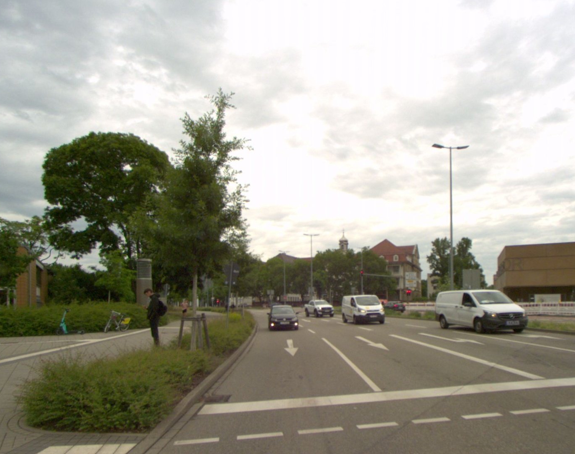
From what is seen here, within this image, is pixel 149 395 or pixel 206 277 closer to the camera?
pixel 149 395

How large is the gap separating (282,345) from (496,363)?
315 inches

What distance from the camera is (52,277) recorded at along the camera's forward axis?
43001 millimetres

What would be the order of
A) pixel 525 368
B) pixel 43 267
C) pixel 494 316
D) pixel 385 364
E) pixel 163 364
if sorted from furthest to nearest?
1. pixel 43 267
2. pixel 494 316
3. pixel 385 364
4. pixel 525 368
5. pixel 163 364

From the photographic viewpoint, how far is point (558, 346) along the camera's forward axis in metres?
10.6

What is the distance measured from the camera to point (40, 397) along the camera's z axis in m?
4.74

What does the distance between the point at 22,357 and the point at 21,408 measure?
22.5ft

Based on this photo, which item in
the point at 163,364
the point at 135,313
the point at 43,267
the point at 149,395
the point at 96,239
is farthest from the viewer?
the point at 96,239

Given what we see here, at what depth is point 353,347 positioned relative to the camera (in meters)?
12.3

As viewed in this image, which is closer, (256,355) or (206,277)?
(256,355)

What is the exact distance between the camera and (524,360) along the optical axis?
8615mm

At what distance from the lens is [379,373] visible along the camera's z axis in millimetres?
7789

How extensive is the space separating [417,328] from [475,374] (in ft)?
39.9

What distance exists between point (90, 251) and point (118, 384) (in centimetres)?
4027

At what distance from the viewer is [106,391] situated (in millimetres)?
4730

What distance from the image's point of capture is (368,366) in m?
8.81

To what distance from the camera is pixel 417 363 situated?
8.67m

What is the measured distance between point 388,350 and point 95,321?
48.6 feet

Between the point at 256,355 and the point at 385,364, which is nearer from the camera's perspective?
the point at 385,364

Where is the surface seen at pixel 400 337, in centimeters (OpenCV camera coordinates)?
(472, 451, 1494)

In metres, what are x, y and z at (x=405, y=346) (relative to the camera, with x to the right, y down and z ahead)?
(4.00, 3.97, 12.03)

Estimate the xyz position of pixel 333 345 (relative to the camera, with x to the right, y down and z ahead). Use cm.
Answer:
(170, 425, 1311)

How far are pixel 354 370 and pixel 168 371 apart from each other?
424 cm
